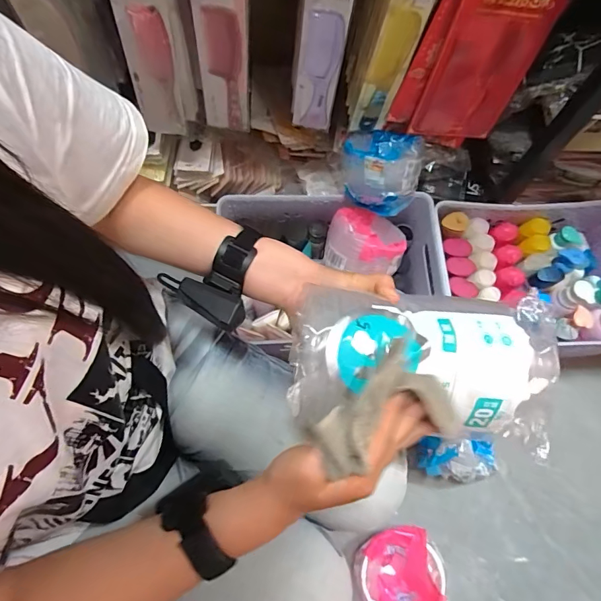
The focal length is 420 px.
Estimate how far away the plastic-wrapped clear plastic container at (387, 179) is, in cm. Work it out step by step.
Opposite edges: (382, 130), (382, 215)
Actual span ≈ 14.9 cm
Span in pixels = 215 − 130 = 85 px
Distance = focal length × actual span ÷ span in pixels = 420 × 14.9 ÷ 85 = 73.6 cm
